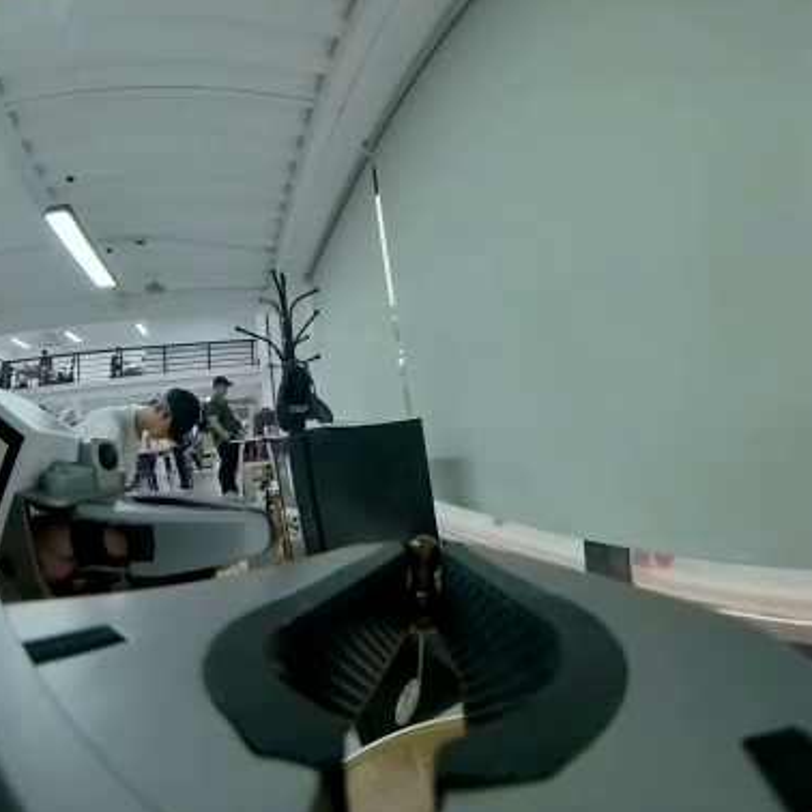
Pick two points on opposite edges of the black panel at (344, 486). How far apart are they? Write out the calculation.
Real size ≈ 38.7 cm
Edges: (294, 492), (429, 476)
Size in pixels = √((429 - 294)² + (492 - 476)²) = 136 px
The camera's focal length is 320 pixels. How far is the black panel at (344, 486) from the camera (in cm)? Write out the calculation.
Depth = focal length × real size / size in pixels = 320 × 38.7 / 136 = 91.1 cm
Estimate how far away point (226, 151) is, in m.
1.654
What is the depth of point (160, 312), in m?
3.121
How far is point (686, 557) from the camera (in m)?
0.526
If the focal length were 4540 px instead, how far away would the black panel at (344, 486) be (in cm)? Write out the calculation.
Depth = focal length × real size / size in pixels = 4540 × 38.7 / 136 = 1291.9 cm
